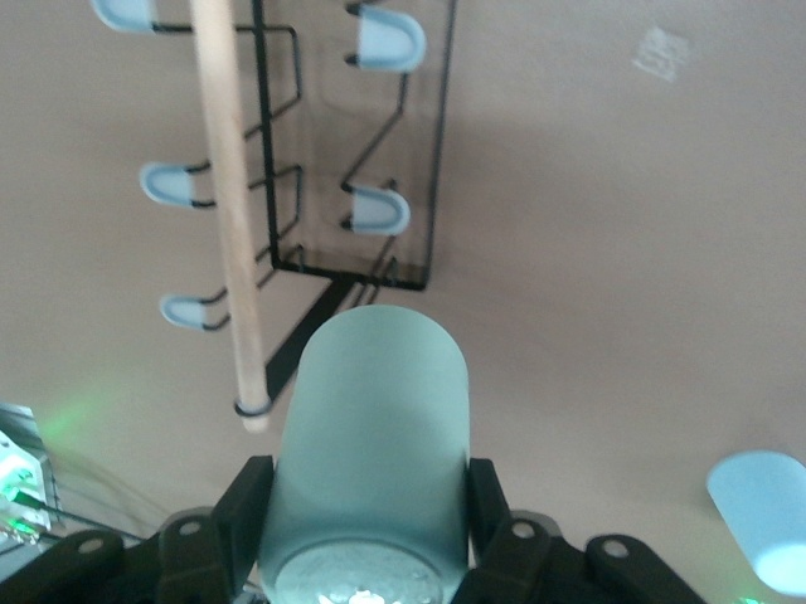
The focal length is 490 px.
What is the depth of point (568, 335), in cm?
38.9
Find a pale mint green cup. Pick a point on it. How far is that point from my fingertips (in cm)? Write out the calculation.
Where the fingertips would meet: at (374, 481), depth: about 16.4 cm
Pale mint green cup: at (365, 527), depth: about 11.3 cm
Ahead = object depth - fingertip depth = 11.3 - 16.4 = -5.1 cm
Right of the fingertips: about 0.1 cm
Down from the fingertips: about -0.8 cm
Straight-line distance = sqrt(ahead^2 + right^2 + down^2) = sqrt((-5.1)^2 + 0.1^2 + (-0.8)^2) = 5.2 cm
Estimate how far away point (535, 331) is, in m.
0.394
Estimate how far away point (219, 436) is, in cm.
54.0
